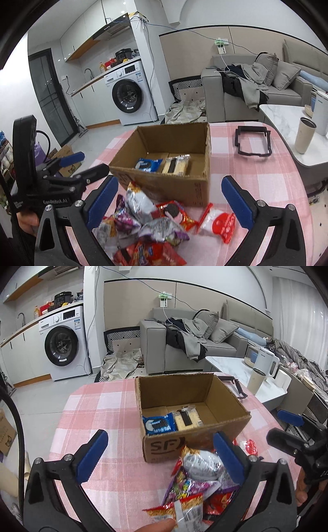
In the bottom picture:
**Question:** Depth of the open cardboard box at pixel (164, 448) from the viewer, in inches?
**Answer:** 9.1

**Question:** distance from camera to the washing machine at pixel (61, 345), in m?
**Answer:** 1.354

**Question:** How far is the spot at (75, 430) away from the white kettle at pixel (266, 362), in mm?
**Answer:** 1418

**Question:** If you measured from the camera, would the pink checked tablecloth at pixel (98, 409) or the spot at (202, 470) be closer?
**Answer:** spot at (202, 470)

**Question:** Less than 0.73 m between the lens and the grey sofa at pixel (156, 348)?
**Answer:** No.

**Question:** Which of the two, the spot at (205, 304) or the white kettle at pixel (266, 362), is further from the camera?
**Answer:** spot at (205, 304)

